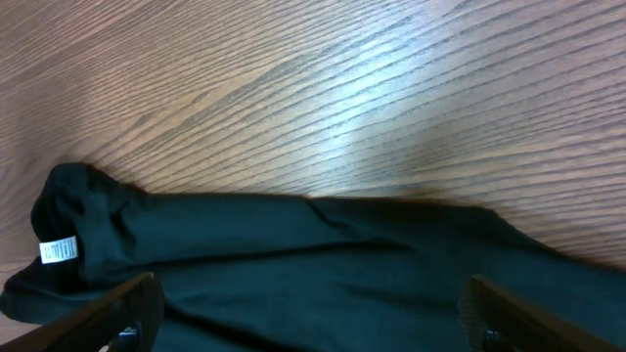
How far should I advance the hand so its fingertips are level with the black garment at (291, 273) in inches? Format: JSON
Answer: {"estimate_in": 6.8}
How far sideways must you move the gripper to be aligned with the black garment at (291, 273) in inches? Format: JSON Positive means right.
Answer: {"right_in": -0.8}
